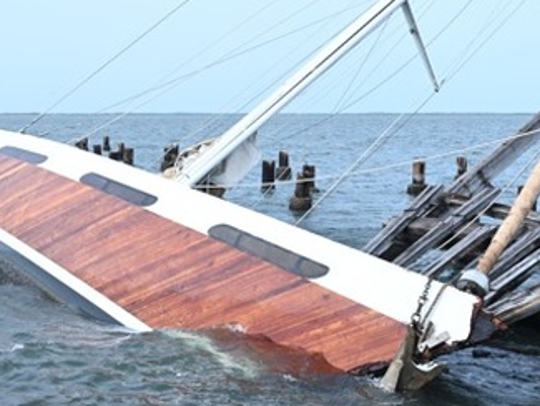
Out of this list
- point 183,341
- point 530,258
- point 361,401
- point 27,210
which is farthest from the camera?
point 27,210

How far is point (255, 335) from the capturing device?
9.84m

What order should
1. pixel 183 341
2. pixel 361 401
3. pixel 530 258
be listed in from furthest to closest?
pixel 530 258, pixel 183 341, pixel 361 401

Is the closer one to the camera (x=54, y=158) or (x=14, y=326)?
(x=14, y=326)

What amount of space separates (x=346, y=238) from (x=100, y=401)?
12.0 metres

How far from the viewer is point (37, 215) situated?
14237 millimetres

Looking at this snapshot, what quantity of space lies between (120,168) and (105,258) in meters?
2.17

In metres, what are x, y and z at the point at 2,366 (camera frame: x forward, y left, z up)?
(9.78, 2.63, -1.60)

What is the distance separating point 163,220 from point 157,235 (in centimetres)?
27

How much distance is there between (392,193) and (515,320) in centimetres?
2194

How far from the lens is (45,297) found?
12.9 metres

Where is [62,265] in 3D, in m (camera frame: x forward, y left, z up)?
(12.77, 2.67, -0.80)

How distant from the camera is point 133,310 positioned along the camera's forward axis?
11192mm

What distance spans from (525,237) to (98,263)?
5339 mm

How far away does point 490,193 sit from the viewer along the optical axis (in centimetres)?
1450

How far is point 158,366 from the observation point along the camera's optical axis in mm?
9477

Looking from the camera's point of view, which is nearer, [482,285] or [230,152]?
[482,285]

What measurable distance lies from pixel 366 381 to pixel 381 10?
6396 millimetres

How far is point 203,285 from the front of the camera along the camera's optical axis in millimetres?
10729

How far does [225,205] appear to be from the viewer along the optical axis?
1167 cm

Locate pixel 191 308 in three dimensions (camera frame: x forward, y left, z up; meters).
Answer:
(10.63, 0.83, -1.12)

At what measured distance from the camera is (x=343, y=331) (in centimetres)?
930

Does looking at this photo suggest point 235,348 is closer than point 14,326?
Yes
